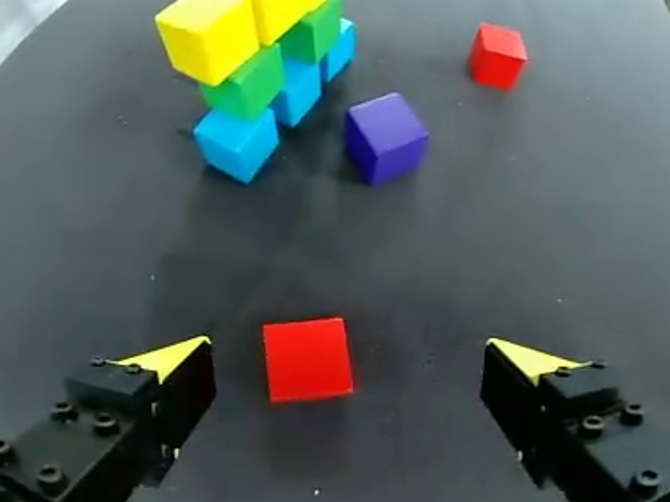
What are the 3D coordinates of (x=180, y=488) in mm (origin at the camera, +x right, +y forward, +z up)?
(-72, 141, -114)

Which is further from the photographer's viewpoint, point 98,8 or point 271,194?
point 98,8

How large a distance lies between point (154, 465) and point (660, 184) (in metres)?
0.33

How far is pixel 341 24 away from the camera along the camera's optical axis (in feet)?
0.64

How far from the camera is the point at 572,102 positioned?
0.22 meters

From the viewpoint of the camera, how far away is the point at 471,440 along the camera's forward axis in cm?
15.1

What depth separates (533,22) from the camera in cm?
25.2

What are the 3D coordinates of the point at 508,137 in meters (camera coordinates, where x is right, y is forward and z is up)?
(0.108, 0.206, 0.068)

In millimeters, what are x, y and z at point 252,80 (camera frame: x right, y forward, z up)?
(-37, 148, 73)

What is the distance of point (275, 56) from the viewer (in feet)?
0.50

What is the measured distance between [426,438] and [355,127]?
0.15 m

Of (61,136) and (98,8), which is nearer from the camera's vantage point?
(61,136)

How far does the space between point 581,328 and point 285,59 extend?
21.7cm

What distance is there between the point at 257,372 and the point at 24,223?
18.2 cm

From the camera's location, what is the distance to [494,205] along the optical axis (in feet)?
0.63

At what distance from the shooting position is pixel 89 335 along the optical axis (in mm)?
163

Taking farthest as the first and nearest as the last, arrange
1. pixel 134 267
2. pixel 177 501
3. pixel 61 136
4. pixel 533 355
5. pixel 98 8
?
pixel 98 8 > pixel 61 136 > pixel 134 267 > pixel 177 501 > pixel 533 355

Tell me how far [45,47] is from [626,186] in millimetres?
508

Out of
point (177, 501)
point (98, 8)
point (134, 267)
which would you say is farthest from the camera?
point (98, 8)

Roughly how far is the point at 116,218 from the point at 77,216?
0.101 ft

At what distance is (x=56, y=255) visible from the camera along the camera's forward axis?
0.18 m

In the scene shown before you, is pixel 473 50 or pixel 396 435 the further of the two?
pixel 473 50

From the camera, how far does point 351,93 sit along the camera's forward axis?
21.5 cm
